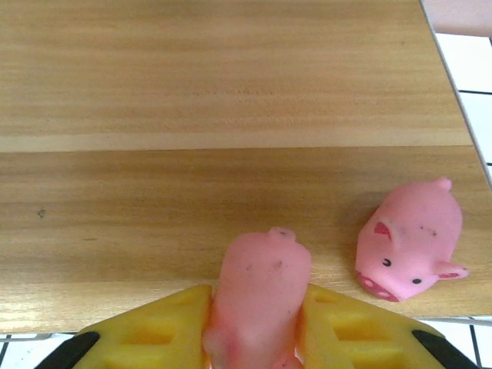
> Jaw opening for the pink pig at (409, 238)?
Looks like 1.6 inches.
